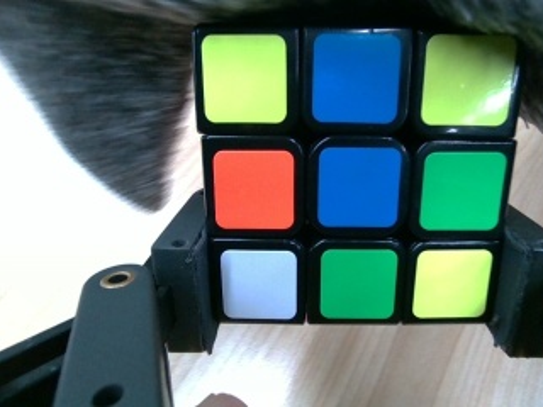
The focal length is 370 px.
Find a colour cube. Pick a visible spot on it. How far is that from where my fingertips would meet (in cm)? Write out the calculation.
Where the fingertips would meet: at (336, 224), depth ≈ 11.2 cm
Colour cube: at (357, 117), depth ≈ 7.1 cm
Forward = object depth - fingertip depth = 7.1 - 11.2 = -4.1 cm
Right of the fingertips ≈ 0.0 cm
Down from the fingertips ≈ -2.3 cm
Distance = √(forward² + right² + down²) = √((-4.1)² + 0.0² + (-2.3)²) = 4.7 cm
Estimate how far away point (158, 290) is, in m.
0.07
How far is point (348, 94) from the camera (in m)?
0.07
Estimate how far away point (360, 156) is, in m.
0.07
